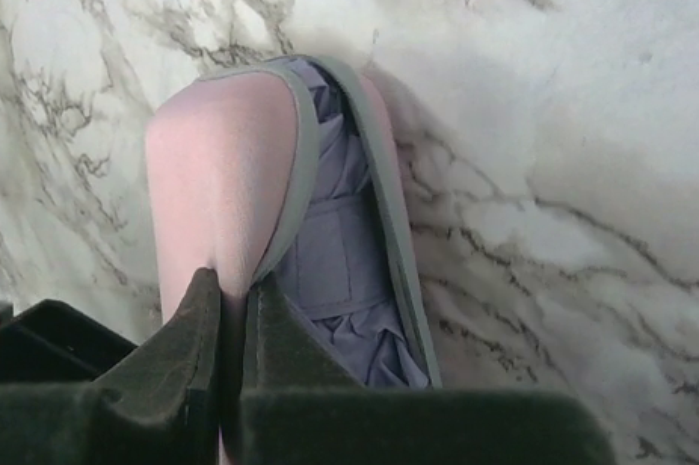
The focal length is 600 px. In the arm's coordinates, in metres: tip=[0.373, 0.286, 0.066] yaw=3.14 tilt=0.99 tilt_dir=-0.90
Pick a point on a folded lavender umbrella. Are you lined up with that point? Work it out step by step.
Folded lavender umbrella: pixel (347, 248)
Where the gripper would land if lowered straight down: (364, 245)
Gap right in the image: about 0.015 m (as if seen from straight overhead; perspective puts the point's pixel left of the landing spot)
Gap up in the image: about 0.007 m
Image right, in the arm's axes = (cos(yaw), sin(yaw)) = (cos(3.14), sin(3.14)) = (-1.000, 0.002)
Image up, in the arm's axes = (-sin(yaw), cos(yaw)) = (-0.002, -1.000)
Move = gap right * image right + gap up * image up = 0.015 * (-1.000, 0.002) + 0.007 * (-0.002, -1.000) = (-0.015, -0.007) m
New position = tip + move = (0.373, 0.286) + (-0.015, -0.007) = (0.358, 0.279) m
Distance to move = sqrt((-0.015)^2 + (-0.007)^2) = 0.017 m
Lined up (within 0.02 m)? 0.017 < 0.02, so yes
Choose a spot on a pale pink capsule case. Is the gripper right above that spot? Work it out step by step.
Pale pink capsule case: pixel (221, 186)
Where the gripper would land if lowered straight down: (364, 245)
Gap right in the image: about 0.007 m (as if seen from straight overhead; perspective puts the point's pixel left of the landing spot)
Gap up in the image: about 0.027 m
Image right, in the arm's axes = (cos(yaw), sin(yaw)) = (cos(3.14), sin(3.14)) = (-1.000, 0.002)
Image up, in the arm's axes = (-sin(yaw), cos(yaw)) = (-0.002, -1.000)
Move = gap right * image right + gap up * image up = 0.007 * (-1.000, 0.002) + 0.027 * (-0.002, -1.000) = (-0.007, -0.027) m
New position = tip + move = (0.373, 0.286) + (-0.007, -0.027) = (0.366, 0.259) m
Distance to move = sqrt((-0.007)^2 + (-0.027)^2) = 0.028 m
Lined up (within 0.02 m)? 0.028 >= 0.02, so no
